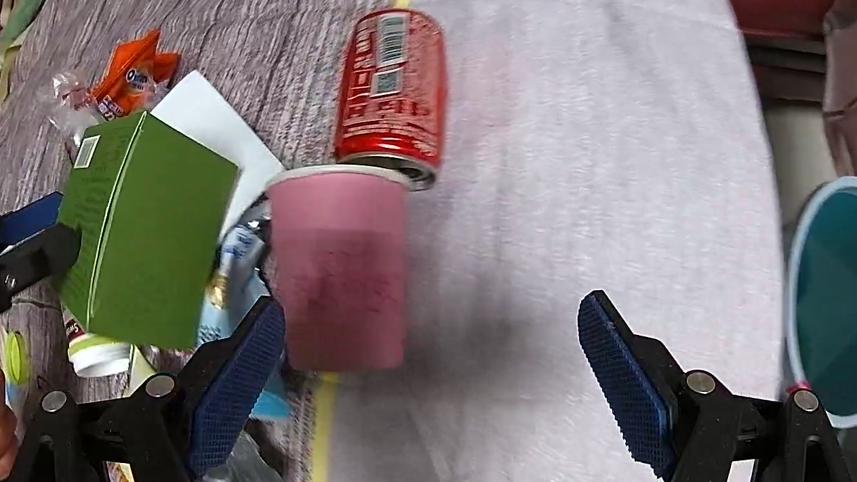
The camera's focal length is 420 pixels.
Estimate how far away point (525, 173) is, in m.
0.227
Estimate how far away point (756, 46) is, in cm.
46.3
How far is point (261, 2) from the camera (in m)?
0.307
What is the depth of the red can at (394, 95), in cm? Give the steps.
Actual size ≈ 5.6 cm
Endpoints: (339, 90), (446, 101)
Apparent size = √((446 - 339)² + (101 - 90)²) = 108 px
Depth = focal length × actual size / apparent size = 420 × 5.6 / 108 = 21.8 cm
